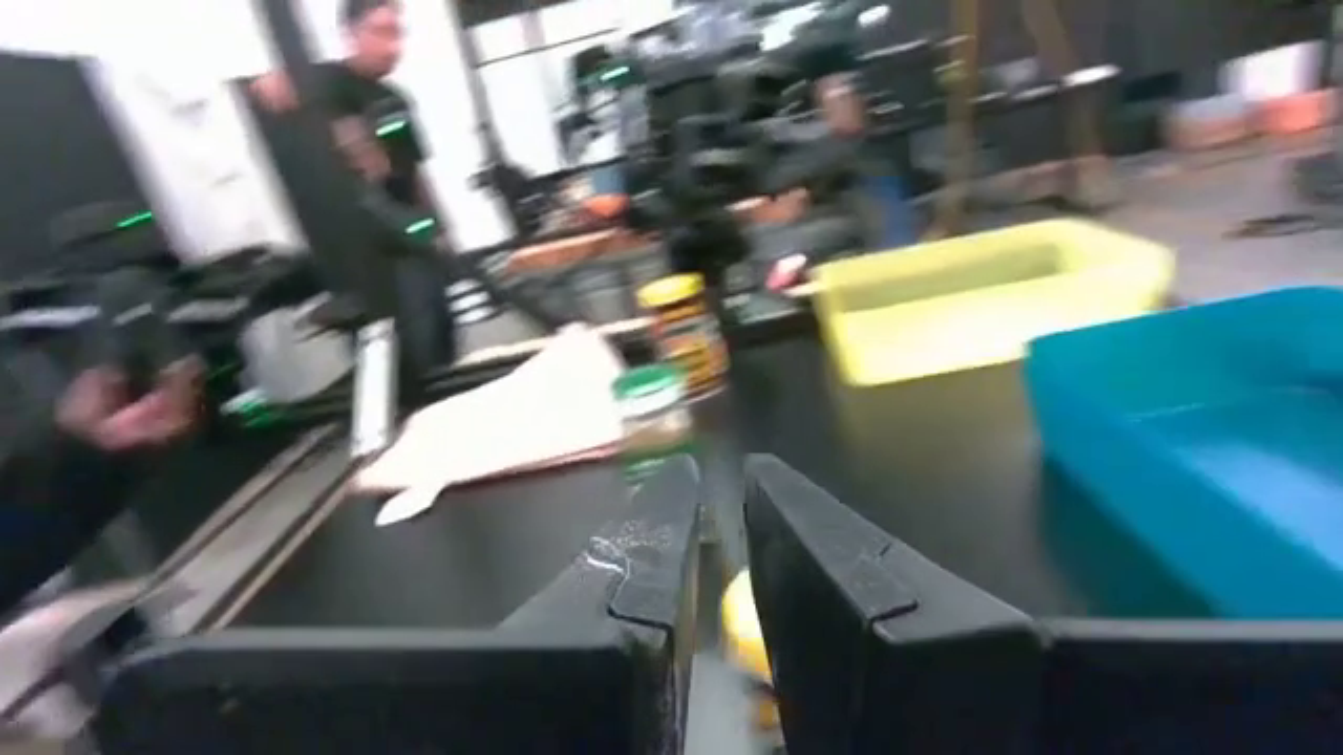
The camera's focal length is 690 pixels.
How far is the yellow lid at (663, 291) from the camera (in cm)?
60.6
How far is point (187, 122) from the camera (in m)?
2.77
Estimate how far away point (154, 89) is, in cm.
264.5
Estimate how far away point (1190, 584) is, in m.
0.30
